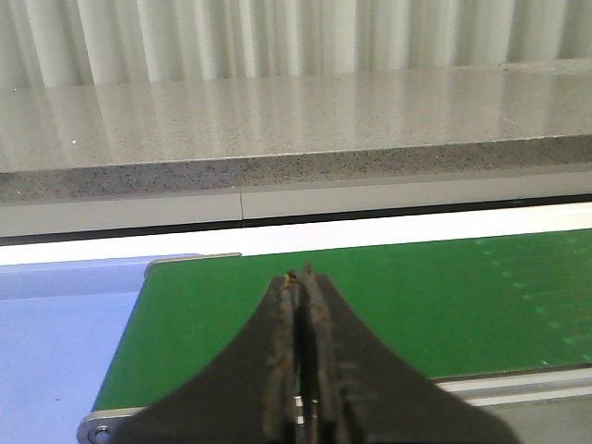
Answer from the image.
State how much farther from the camera pixel <230, 27> is than pixel <437, 364>. Report lengths in centimetres.
=> Approx. 73.9 centimeters.
Taking depth into account, what's the distance between pixel <540, 150> and pixel <230, 27>? Report lengths in centimetres.
=> Approx. 70.6 centimeters.
For this image, determine the depth of pixel <540, 150>. Report lengths in centimetres.
=> Approx. 55.2 centimeters.
Could you estimate how much farther pixel <31, 229> is from the camera than pixel <116, 264>? Report lengths in centimetres.
=> Approx. 9.7 centimeters.
In the actual world, pixel <31, 229> is how far from pixel <344, 151>? Report lengths in centimetres.
=> Approx. 38.1 centimeters.
